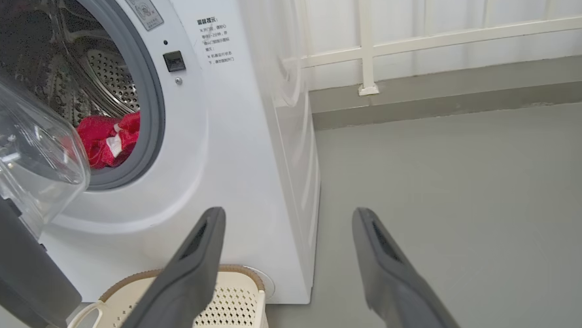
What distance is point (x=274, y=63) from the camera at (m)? 0.459 meters.
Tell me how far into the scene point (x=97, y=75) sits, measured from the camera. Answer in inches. 30.6 inches.
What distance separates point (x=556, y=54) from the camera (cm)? 122.7 centimeters.
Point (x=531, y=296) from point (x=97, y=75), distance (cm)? 101.1 centimeters.
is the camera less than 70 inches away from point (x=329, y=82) Yes.
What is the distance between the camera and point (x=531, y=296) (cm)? 52.4 centimeters.
